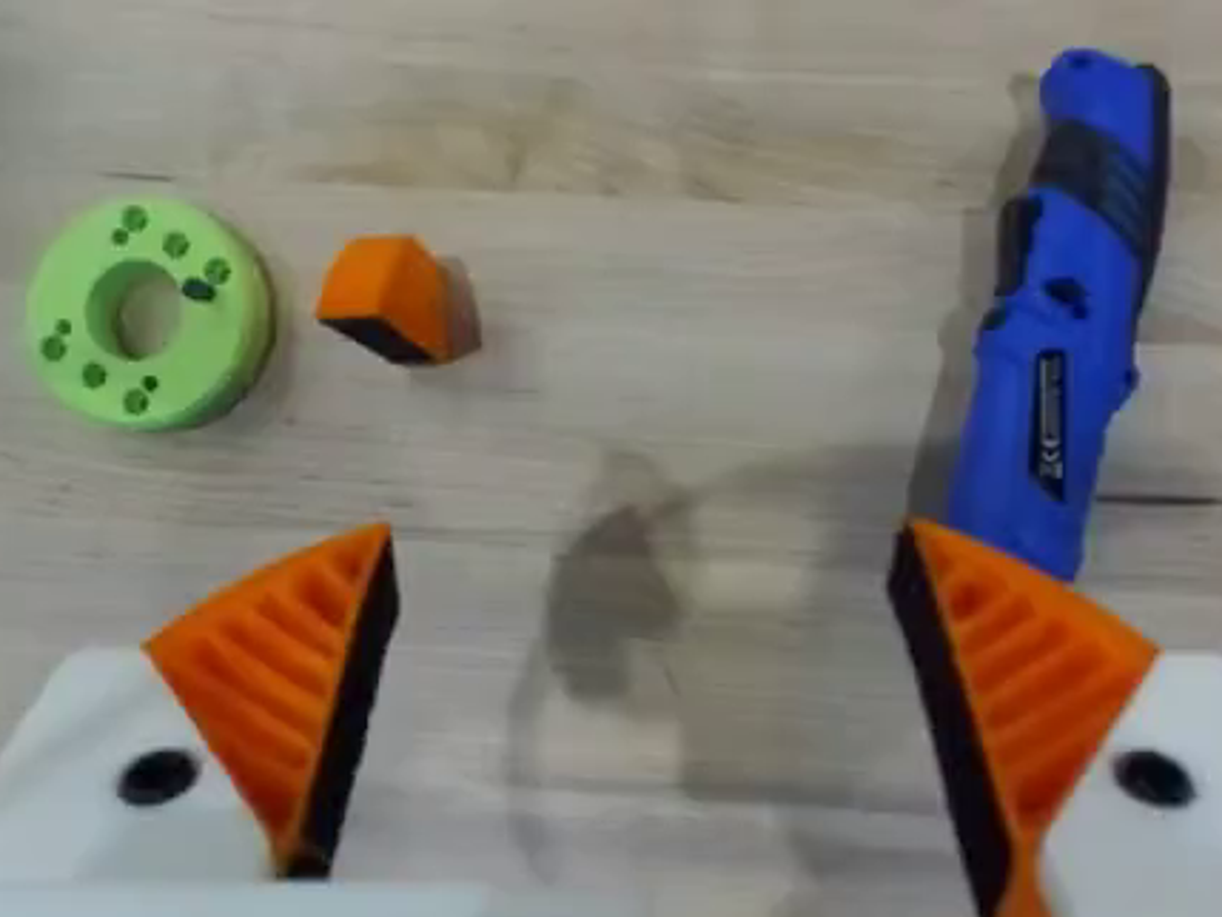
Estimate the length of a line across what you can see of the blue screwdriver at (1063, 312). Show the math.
True size ≈ 4.7 cm
Edge pixels: (995, 299), (1137, 327)
Size in the image = √((1137 - 995)² + (327 - 299)²) = 145 px
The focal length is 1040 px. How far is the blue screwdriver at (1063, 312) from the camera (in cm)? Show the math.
Distance from the camera = focal length × true size / size in the image = 1040 × 4.7 / 145 = 33.7 cm
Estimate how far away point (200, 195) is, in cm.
41.1
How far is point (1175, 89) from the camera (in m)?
0.39
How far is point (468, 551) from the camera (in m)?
0.40
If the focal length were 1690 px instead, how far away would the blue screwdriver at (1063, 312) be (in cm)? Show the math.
Distance from the camera = focal length × true size / size in the image = 1690 × 4.7 / 145 = 54.8 cm
